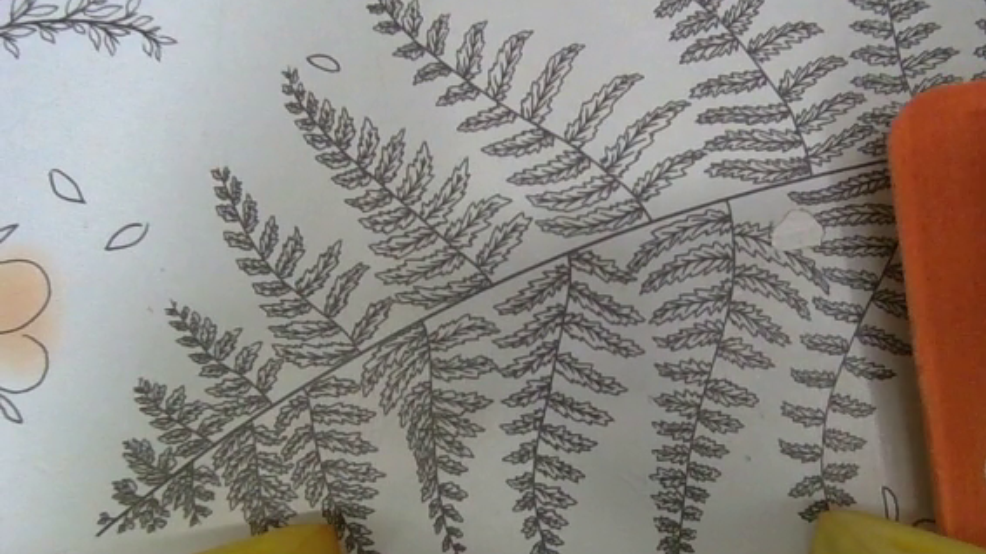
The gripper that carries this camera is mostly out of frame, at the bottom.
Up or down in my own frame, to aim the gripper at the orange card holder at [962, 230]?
Shift up.

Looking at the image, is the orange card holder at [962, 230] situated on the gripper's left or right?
Confirmed: right.

